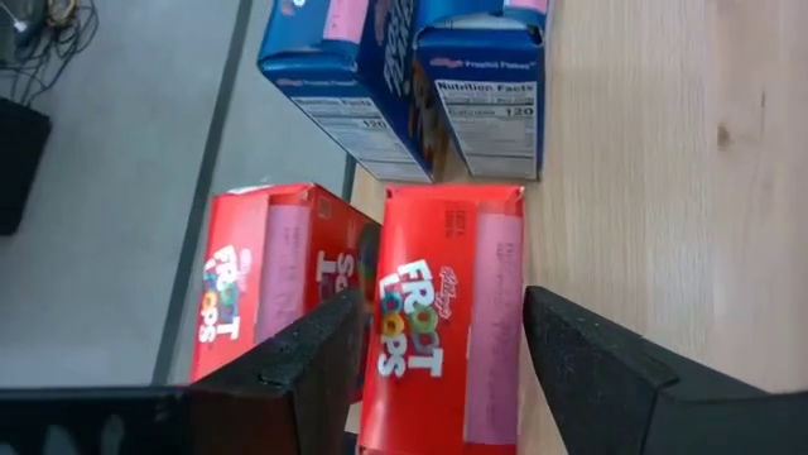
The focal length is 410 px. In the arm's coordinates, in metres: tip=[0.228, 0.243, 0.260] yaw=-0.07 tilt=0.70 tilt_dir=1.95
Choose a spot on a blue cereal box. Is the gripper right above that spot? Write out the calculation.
Blue cereal box: at (481, 36)
Spot straight below the gripper: (451, 304)
Error right in the image: about 0.015 m
Error up in the image: about 0.077 m
Image right, in the arm's axes = (cos(yaw), sin(yaw)) = (cos(-0.07), sin(-0.07)) = (0.998, -0.070)
Image up, in the arm's axes = (-sin(yaw), cos(yaw)) = (0.070, 0.998)
Move = error right * image right + error up * image up = 0.015 * (0.998, -0.070) + 0.077 * (0.070, 0.998) = (0.020, 0.076) m
Goal = tip + move = (0.228, 0.243) + (0.020, 0.076) = (0.248, 0.319) m
Distance to move = sqrt(0.020^2 + 0.076^2) = 0.079 m
Lined up (within 0.02 m)? 0.079 >= 0.02, so no
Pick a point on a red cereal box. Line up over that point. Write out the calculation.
Red cereal box: at (442, 378)
Spot straight below the gripper: (451, 304)
Error right in the image: about -0.004 m
Error up in the image: about -0.020 m
Image right, in the arm's axes = (cos(yaw), sin(yaw)) = (cos(-0.07), sin(-0.07)) = (0.998, -0.070)
Image up, in the arm's axes = (-sin(yaw), cos(yaw)) = (0.070, 0.998)
Move = error right * image right + error up * image up = -0.004 * (0.998, -0.070) + (-0.020) * (0.070, 0.998) = (-0.005, -0.020) m
Goal = tip + move = (0.228, 0.243) + (-0.005, -0.020) = (0.223, 0.223) m
Distance to move = sqrt((-0.005)^2 + (-0.020)^2) = 0.021 m
Lined up already (within 0.02 m)? 0.021 >= 0.02, so no
